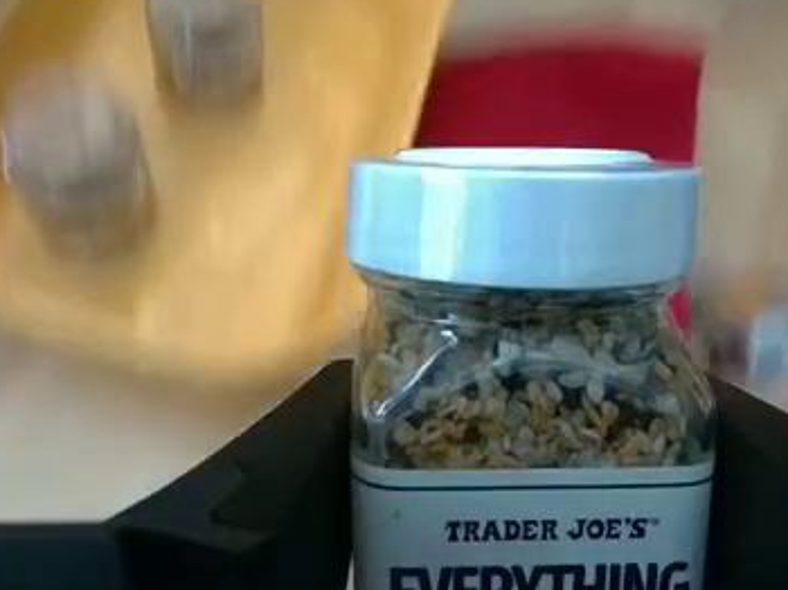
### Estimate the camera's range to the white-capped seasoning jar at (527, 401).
75 mm.

